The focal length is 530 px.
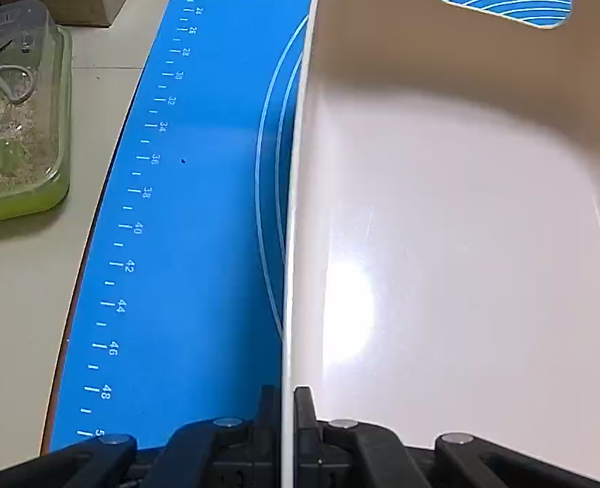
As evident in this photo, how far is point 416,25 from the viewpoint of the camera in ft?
0.864

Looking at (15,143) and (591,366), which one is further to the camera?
(15,143)

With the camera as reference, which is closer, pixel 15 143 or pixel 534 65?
pixel 534 65

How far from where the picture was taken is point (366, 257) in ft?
0.813

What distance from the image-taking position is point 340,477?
0.094 meters

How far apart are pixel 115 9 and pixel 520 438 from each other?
3.252 ft

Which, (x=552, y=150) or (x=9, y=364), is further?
(x=9, y=364)

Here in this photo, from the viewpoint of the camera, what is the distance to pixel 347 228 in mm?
253

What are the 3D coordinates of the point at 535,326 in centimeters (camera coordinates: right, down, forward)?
(11.8, 4.0, 24.3)

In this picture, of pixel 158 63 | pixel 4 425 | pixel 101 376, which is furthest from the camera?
pixel 4 425

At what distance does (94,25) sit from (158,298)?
2.878 feet

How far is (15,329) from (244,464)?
68.2 centimetres

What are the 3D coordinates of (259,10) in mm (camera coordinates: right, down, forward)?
(-25, -152, 318)

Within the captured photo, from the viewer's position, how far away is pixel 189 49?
297 mm

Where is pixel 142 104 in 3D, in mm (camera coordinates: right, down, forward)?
(-87, -78, 276)

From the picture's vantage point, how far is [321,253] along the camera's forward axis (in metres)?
0.244

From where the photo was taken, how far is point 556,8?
367 mm

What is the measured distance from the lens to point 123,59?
2.869 feet

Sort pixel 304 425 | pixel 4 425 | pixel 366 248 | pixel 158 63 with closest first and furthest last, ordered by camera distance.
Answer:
pixel 304 425 → pixel 366 248 → pixel 158 63 → pixel 4 425

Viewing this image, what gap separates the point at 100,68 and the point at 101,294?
0.765m

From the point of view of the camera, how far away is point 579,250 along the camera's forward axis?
264 mm

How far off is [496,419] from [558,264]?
93 mm

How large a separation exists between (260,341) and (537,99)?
21.9 cm
